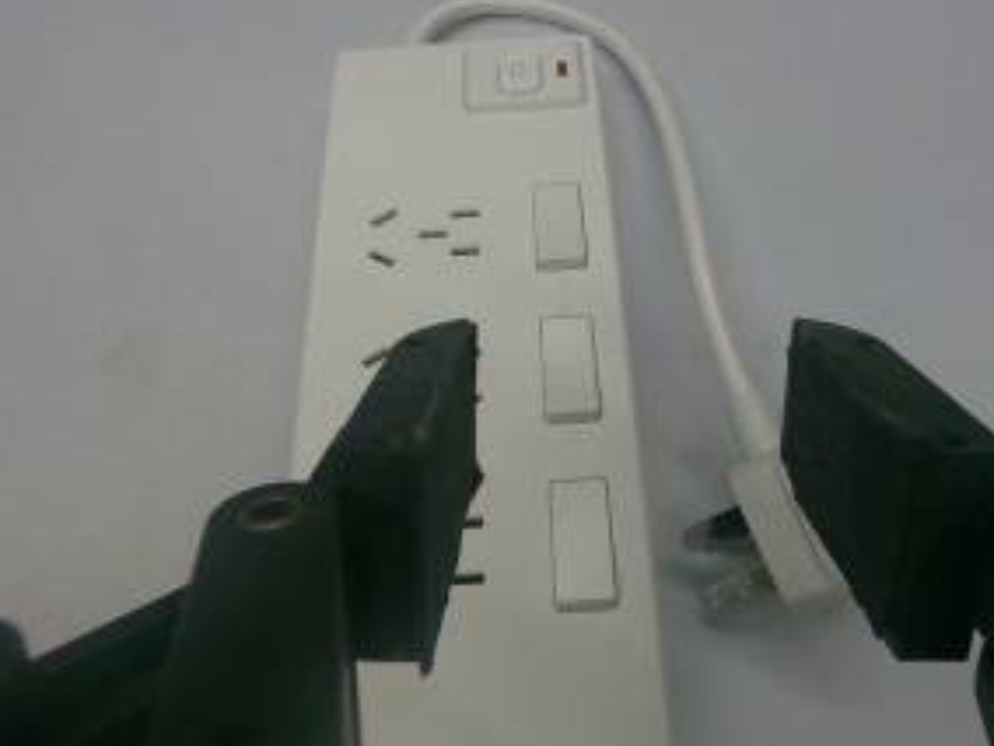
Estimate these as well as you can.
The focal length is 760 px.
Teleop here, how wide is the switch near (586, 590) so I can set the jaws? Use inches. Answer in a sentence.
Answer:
The span of the switch near (586, 590) from edge to edge is 0.5 in.
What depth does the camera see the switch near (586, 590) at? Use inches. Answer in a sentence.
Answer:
The switch near (586, 590) is at a depth of 6.6 in.
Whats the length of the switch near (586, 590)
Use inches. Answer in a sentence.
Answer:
In the real world, the longest dimension of the switch near (586, 590) is about 1.1 in.
